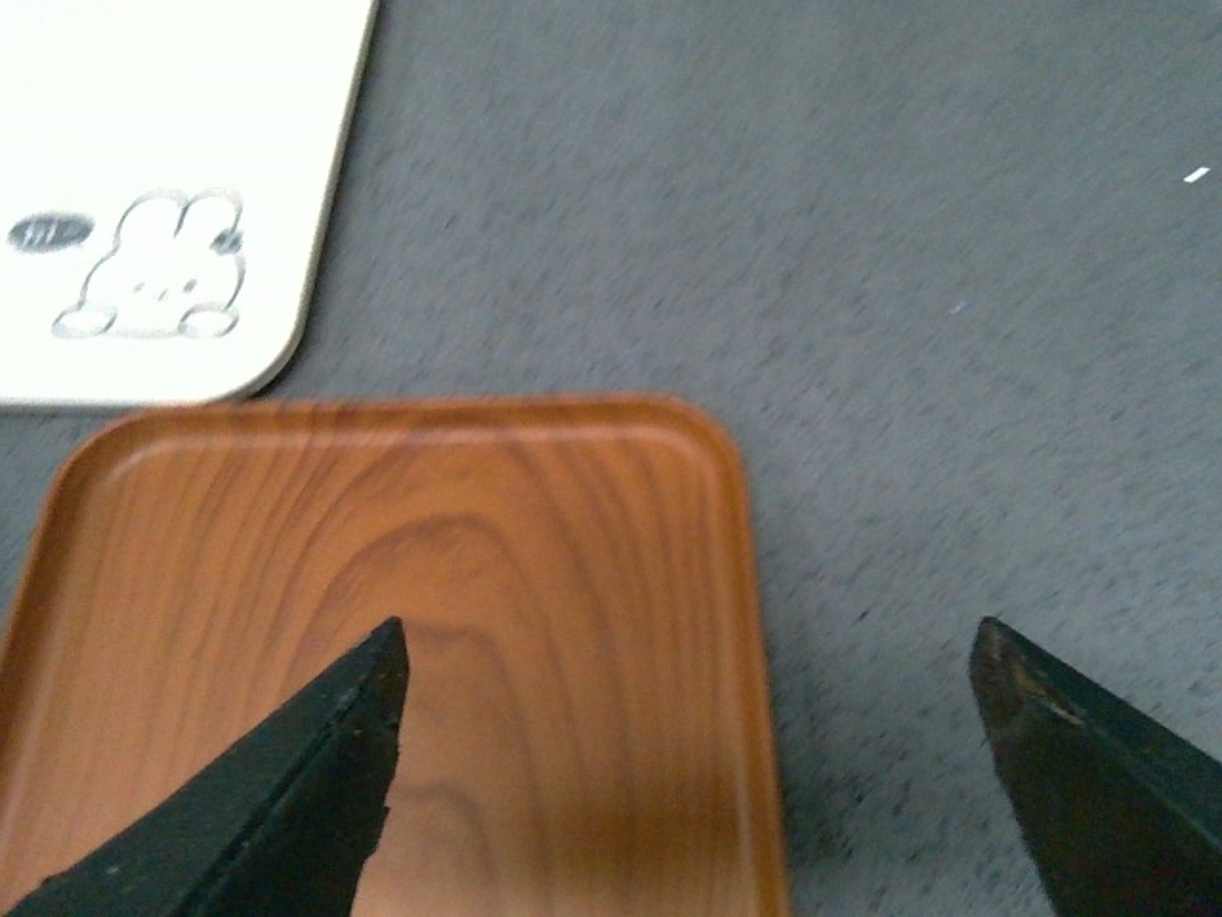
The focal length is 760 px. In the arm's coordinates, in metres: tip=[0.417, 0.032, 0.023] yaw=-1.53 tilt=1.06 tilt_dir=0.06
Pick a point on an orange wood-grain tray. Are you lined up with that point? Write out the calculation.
Orange wood-grain tray: at (384, 554)
Where the gripper would land if it went straight down: (652, 778)
Error right in the image ≈ -0.082 m
Error up in the image ≈ 0.063 m
Image right, in the arm's axes = (cos(yaw), sin(yaw)) = (cos(-1.53), sin(-1.53)) = (0.041, -0.999)
Image up, in the arm's axes = (-sin(yaw), cos(yaw)) = (0.999, 0.041)
Move = error right × image right + error up × image up = -0.082 × (0.041, -0.999) + 0.063 × (0.999, 0.041) = (0.060, 0.085) m
Target = tip + move = (0.417, 0.032) + (0.060, 0.085) = (0.477, 0.117) m
Length of the move = √(0.060² + 0.085²) = 0.104 m
Lined up (within 0.02 m)? 0.104 ≥ 0.02, so no
